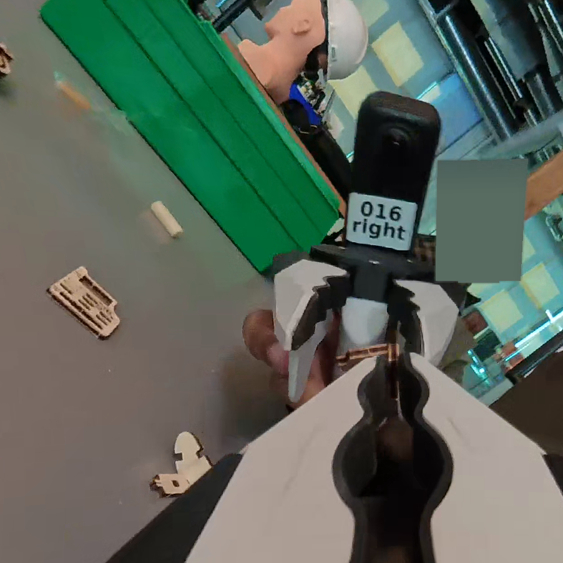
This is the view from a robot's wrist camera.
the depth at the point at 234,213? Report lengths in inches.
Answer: Somewhere near 21.4 in.
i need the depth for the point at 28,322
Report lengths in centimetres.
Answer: Approximately 22.1 cm.
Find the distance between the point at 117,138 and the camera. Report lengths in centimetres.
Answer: Its depth is about 47.6 cm.
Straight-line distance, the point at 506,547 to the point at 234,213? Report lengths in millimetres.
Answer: roughly 494 mm
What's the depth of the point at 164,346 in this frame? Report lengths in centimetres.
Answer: Roughly 28.7 cm from the viewpoint.
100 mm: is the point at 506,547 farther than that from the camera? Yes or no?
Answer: No.
